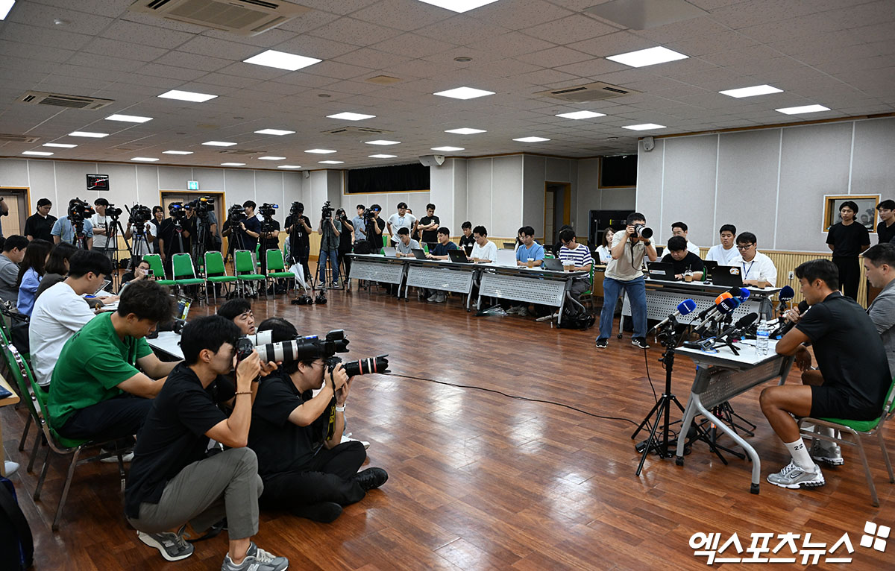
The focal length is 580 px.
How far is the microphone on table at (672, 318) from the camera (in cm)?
327.1
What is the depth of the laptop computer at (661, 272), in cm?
673.8
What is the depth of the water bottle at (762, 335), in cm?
363.9
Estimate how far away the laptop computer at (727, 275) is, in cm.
621.9
